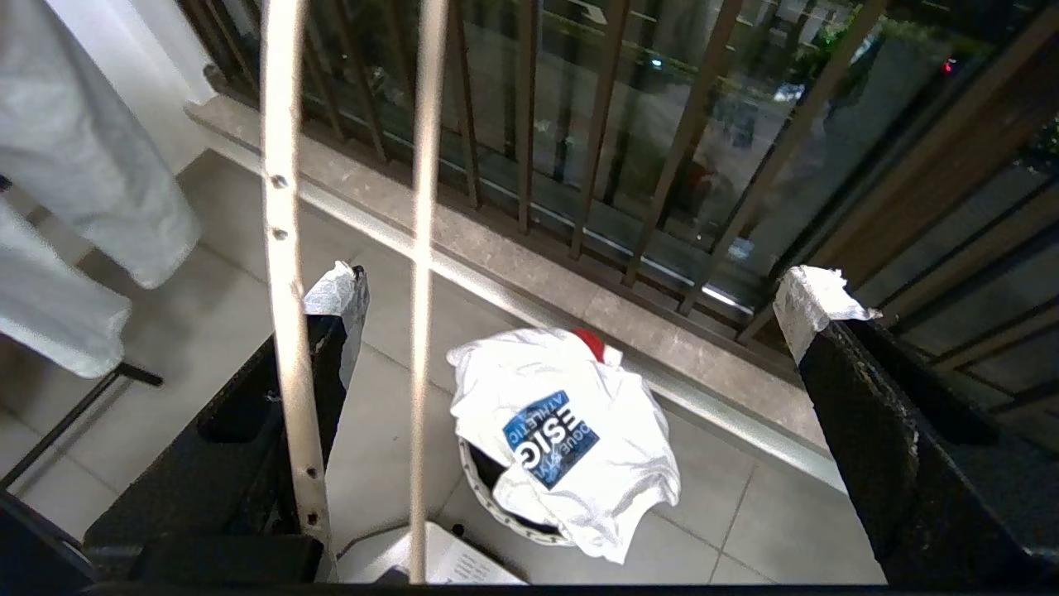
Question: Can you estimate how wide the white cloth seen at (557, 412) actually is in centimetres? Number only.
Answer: 31.3

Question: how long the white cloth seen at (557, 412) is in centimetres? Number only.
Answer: 45.1

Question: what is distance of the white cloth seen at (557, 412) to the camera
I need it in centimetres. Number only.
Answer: 97.4

